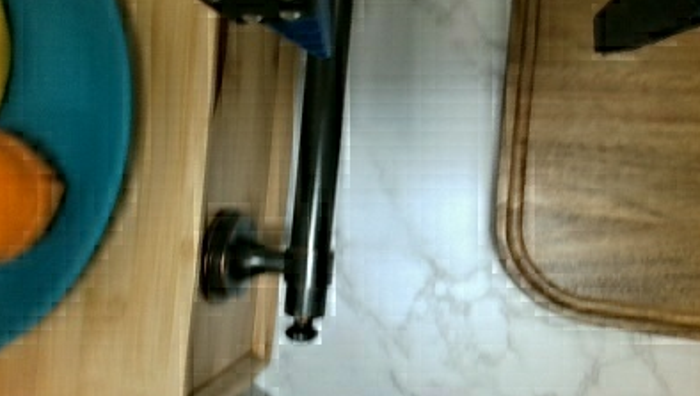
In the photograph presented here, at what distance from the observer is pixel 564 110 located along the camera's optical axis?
32.0cm

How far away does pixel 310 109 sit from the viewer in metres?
0.27

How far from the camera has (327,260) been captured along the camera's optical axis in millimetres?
276

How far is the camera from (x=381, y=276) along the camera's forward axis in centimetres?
35.7

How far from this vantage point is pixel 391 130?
1.167 feet

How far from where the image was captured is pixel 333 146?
0.27m

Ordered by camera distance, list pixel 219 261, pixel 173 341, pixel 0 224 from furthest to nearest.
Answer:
1. pixel 219 261
2. pixel 173 341
3. pixel 0 224

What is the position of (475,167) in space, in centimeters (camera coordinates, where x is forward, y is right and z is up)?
(34.4, 7.9, 1.9)

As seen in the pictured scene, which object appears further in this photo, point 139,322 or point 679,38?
point 679,38

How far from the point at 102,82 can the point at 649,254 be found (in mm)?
296

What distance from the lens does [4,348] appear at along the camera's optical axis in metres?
0.26

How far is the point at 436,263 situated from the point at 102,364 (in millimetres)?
197

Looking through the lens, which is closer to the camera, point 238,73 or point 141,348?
point 141,348

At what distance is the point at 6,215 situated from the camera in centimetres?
21.2

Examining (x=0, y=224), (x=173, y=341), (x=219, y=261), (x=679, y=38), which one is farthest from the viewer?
(x=679, y=38)

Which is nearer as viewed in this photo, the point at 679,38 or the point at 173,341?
the point at 173,341

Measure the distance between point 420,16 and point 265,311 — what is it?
0.21 m

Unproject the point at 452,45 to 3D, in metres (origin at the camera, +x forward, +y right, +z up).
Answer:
(0.347, 0.065, 0.097)

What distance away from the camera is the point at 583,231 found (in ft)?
1.04

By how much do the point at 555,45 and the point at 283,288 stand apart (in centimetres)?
23.0

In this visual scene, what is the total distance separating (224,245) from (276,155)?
9.6 centimetres

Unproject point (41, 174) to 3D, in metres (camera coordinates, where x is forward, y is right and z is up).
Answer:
(0.227, -0.127, 0.010)

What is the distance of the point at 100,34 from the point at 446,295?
0.24 metres
